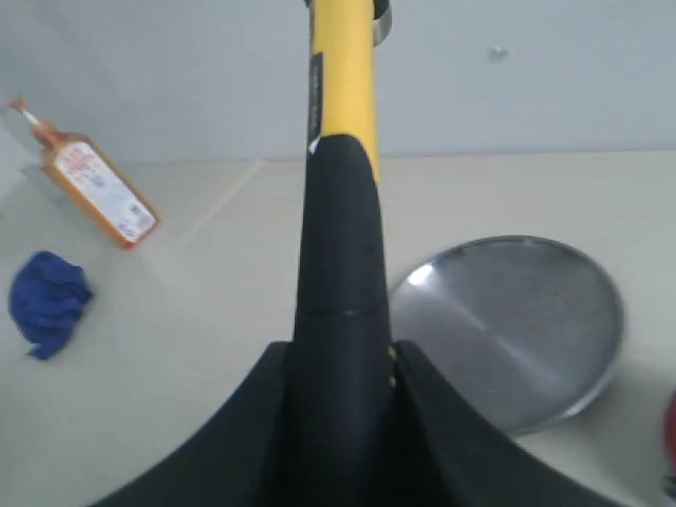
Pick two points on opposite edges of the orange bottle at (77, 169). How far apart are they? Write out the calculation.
True size ≈ 8.9 cm
Edges: (60, 187), (98, 149)
Apparent size = sqrt((98 - 60)^2 + (187 - 149)^2) = 54 px
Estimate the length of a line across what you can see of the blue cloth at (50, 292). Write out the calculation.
True size ≈ 13.7 cm
Edges: (26, 338), (66, 262)
Apparent size = sqrt((66 - 26)^2 + (338 - 262)^2) = 86 px
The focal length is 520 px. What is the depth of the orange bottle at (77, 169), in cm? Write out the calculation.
Distance = focal length * true size / apparent size = 520 * 8.9 / 54 = 85.7 cm
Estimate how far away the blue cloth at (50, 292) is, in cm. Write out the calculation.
Distance = focal length * true size / apparent size = 520 * 13.7 / 86 = 82.8 cm
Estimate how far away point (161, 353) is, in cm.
65.1
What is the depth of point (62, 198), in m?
1.493
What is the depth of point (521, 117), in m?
0.600
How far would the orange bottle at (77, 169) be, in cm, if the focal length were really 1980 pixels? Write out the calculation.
Distance = focal length * true size / apparent size = 1980 * 8.9 / 54 = 326.3 cm
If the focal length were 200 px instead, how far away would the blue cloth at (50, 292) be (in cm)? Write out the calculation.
Distance = focal length * true size / apparent size = 200 * 13.7 / 86 = 31.9 cm
